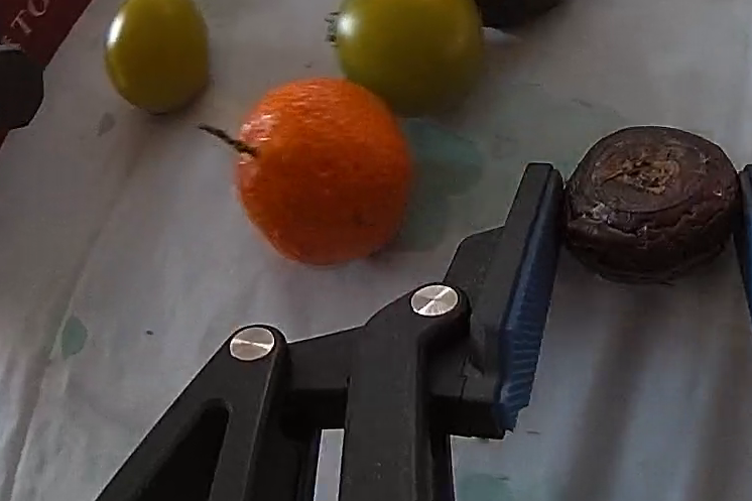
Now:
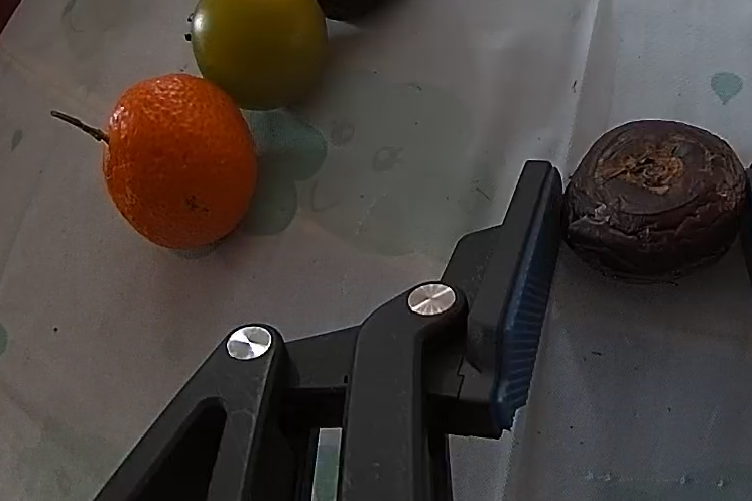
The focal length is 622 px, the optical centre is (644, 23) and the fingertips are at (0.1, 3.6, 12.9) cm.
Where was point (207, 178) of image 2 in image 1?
[374, 193]
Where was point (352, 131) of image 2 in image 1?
[513, 146]
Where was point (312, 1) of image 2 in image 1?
[473, 7]
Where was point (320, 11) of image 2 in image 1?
[479, 18]
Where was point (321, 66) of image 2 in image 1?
[476, 74]
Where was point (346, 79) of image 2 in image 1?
[503, 90]
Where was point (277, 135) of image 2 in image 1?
[426, 145]
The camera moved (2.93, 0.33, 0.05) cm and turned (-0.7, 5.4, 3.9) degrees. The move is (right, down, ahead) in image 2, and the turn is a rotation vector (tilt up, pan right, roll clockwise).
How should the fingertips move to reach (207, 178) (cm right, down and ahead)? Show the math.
In image 1: (374, 193)
Lens distortion: too large to triangulate
Estimated depth: about 10.3 cm
Right of the camera: about -9.1 cm
Down from the camera: about 3.2 cm
Offset = (right, down, depth) - fingertips = (-9.1, 3.2, 10.3) - (0.1, 3.6, 12.9) = (-9.2, -0.4, -2.6) cm
If I closed now, would that point be between the fingertips? no
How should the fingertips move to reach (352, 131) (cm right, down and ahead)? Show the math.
In image 1: (513, 146)
Lens distortion: too large to triangulate
Estimated depth: about 13.8 cm
Right of the camera: about -7.1 cm
Down from the camera: about 2.6 cm
Offset = (right, down, depth) - fingertips = (-7.1, 2.6, 13.8) - (0.1, 3.6, 12.9) = (-7.2, -1.0, 0.9) cm
If I closed now, would that point be between the fingertips? no
